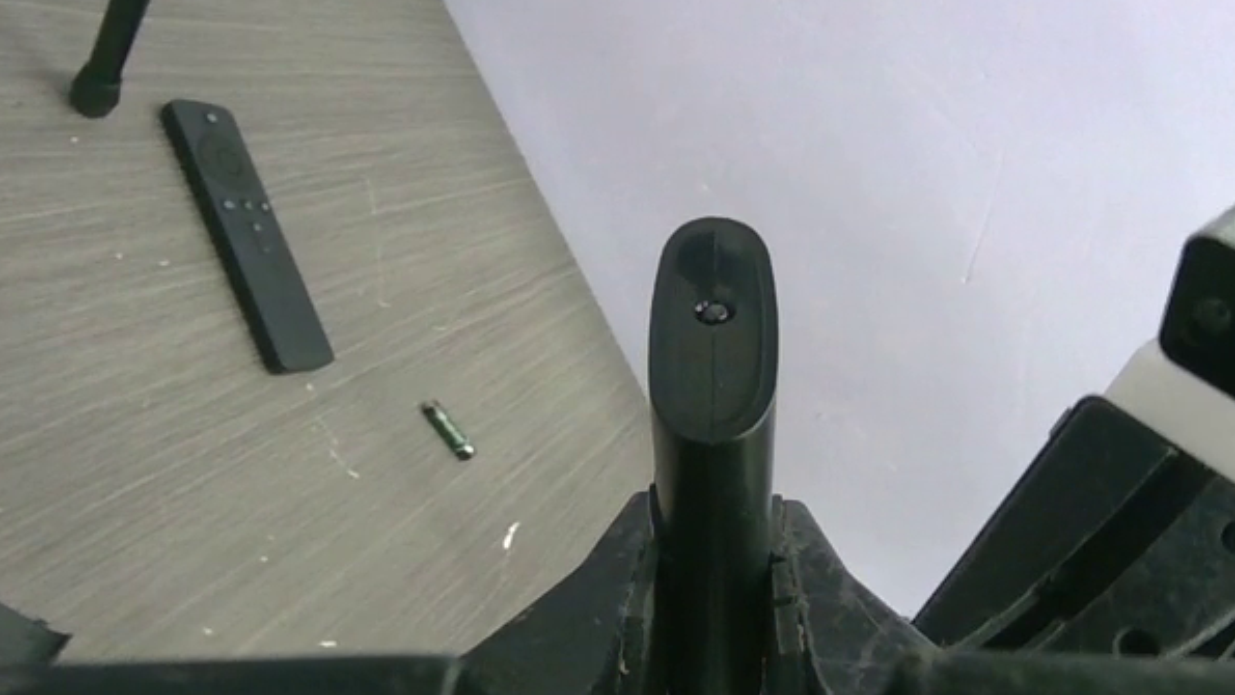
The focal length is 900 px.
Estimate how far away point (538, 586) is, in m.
0.592
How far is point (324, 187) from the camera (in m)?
0.548
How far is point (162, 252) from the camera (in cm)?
42.7
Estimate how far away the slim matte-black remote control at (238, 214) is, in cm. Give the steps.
Actual span ≈ 15.2 cm
Edge pixels: (190, 100), (304, 370)
Span in the image = √((304 - 190)² + (370 - 100)²) = 293 px
Depth = focal length · actual span / span in the image = 900 · 15.2 / 293 = 46.7 cm
